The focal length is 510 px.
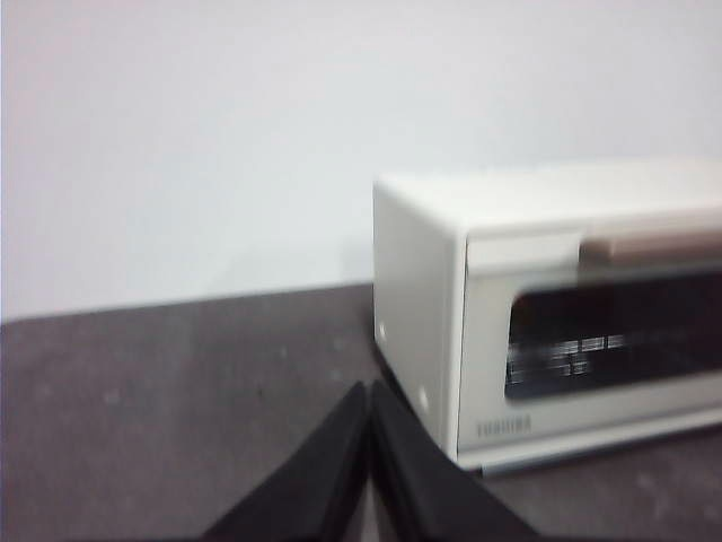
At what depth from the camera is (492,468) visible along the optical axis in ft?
1.239

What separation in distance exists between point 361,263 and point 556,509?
484mm

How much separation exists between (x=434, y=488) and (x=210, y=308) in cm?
67.5

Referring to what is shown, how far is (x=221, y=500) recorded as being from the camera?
14.78 inches

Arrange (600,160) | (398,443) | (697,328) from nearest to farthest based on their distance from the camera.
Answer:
(398,443) → (697,328) → (600,160)

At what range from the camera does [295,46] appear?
65.9 centimetres

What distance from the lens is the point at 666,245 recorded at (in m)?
0.304

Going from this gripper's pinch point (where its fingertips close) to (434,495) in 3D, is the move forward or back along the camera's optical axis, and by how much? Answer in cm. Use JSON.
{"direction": "back", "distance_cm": 4.1}

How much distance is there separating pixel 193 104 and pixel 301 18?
175 mm

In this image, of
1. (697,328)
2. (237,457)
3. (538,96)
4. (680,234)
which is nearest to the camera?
(680,234)

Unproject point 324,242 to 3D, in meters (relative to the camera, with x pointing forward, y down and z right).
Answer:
(0.760, -0.044, -0.068)

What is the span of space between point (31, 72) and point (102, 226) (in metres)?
0.197

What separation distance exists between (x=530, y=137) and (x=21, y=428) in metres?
0.722

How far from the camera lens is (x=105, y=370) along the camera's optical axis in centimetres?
55.9

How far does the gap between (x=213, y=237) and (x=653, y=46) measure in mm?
704

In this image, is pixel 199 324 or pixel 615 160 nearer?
pixel 199 324

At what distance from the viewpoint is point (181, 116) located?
0.658 metres

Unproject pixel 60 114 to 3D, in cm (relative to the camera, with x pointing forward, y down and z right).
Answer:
(62.8, -19.2, -37.7)

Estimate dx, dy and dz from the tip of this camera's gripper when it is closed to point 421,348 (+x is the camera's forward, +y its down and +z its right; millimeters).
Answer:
(265, 28, 38)

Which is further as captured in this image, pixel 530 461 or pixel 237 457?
pixel 237 457

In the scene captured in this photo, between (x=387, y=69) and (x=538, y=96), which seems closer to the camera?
(x=387, y=69)

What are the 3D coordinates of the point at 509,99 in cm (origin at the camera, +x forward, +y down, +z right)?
(74.4, -24.9, 20.2)

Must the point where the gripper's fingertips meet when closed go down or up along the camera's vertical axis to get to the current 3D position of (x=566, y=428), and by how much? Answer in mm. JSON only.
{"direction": "down", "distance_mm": 86}

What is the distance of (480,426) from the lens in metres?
0.359

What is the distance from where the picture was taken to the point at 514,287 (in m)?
0.324

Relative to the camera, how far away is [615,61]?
0.758 meters

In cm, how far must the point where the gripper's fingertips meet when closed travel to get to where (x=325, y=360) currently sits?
45.9
